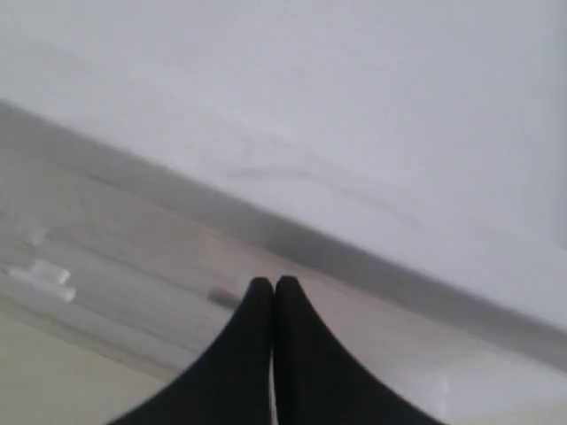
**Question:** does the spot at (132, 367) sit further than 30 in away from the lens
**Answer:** No

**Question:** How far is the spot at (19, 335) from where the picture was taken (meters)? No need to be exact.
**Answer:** 0.28 m

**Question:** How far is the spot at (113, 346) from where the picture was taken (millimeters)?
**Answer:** 282 mm

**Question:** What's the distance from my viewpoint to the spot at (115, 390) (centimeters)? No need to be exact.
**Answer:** 27 cm

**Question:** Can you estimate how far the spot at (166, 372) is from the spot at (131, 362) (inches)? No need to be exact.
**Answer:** 1 in

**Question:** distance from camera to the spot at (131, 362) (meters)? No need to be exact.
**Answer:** 0.28 m

